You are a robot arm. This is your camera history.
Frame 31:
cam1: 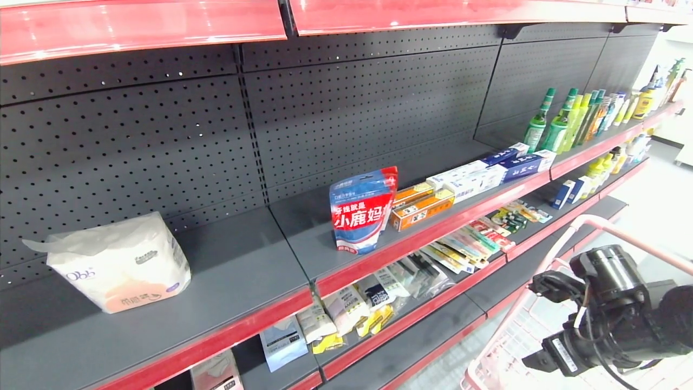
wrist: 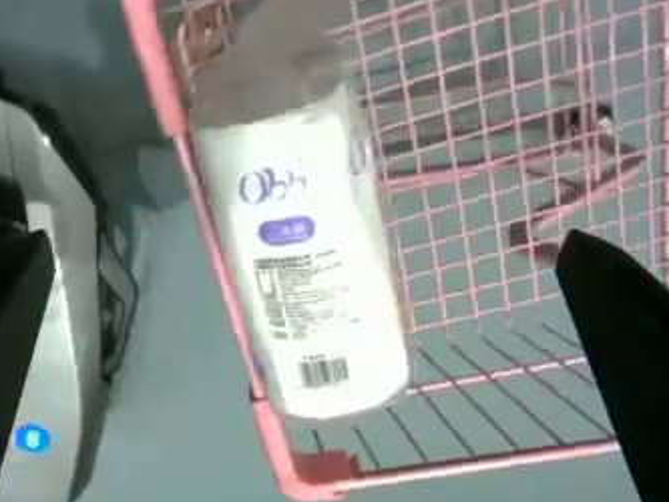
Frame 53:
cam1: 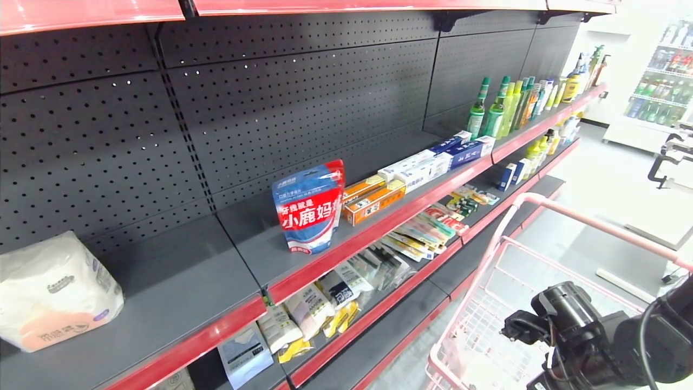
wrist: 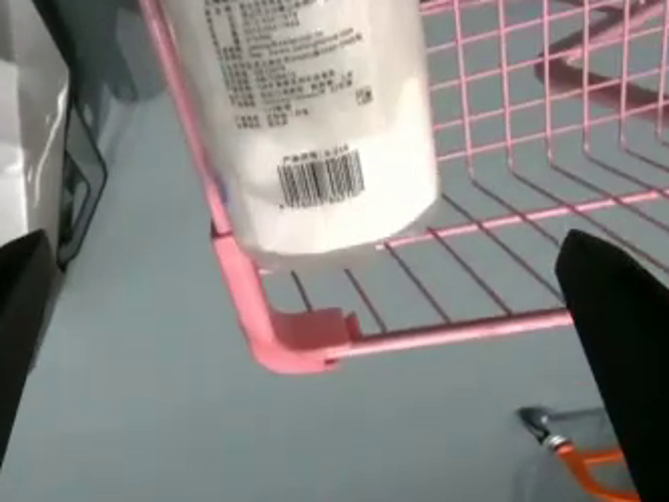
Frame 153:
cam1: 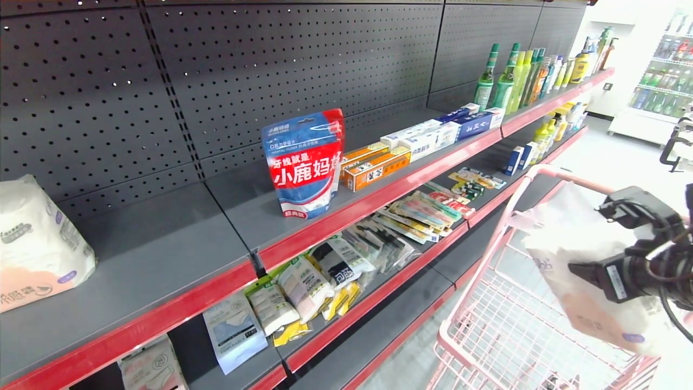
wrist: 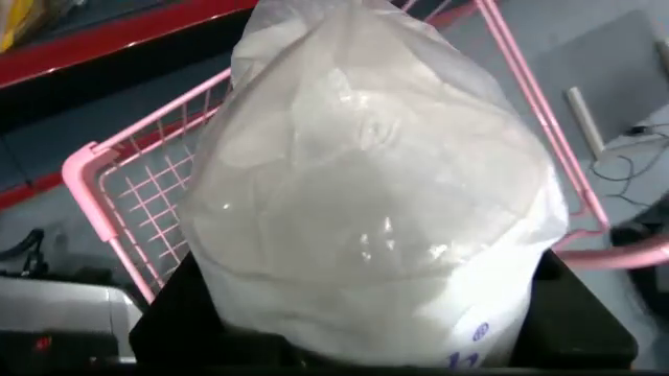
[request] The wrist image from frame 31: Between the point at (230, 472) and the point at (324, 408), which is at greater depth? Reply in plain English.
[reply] The point at (230, 472).
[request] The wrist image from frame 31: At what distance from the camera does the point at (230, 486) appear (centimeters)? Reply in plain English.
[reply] The camera is 124.2 centimeters from the point at (230, 486).
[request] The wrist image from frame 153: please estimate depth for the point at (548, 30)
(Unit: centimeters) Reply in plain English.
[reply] Around 135.5 centimeters.
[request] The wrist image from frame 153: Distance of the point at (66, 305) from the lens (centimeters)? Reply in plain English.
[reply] Approximately 70.3 centimeters.
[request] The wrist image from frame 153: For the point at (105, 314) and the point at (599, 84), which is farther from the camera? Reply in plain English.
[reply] My answer is the point at (599, 84).
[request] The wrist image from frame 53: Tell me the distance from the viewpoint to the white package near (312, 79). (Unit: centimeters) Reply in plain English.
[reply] Maybe 19.8 centimeters.
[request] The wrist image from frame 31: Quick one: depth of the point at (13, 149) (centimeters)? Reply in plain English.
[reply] Maybe 75.3 centimeters.
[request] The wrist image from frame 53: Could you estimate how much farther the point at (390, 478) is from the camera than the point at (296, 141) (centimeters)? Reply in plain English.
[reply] Just about 125.4 centimeters.
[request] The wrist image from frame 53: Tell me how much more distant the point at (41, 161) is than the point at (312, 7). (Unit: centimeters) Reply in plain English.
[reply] Close to 54.0 centimeters.
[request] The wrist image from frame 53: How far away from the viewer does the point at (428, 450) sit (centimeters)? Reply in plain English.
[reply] I'd estimate 143.1 centimeters.
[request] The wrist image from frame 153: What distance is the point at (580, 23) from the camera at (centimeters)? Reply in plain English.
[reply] About 141.0 centimeters.
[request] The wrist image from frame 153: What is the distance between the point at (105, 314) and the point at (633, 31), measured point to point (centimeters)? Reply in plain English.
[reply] 217.8 centimeters or so.
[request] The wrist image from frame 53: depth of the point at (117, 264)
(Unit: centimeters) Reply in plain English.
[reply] It's 102.4 centimeters away.
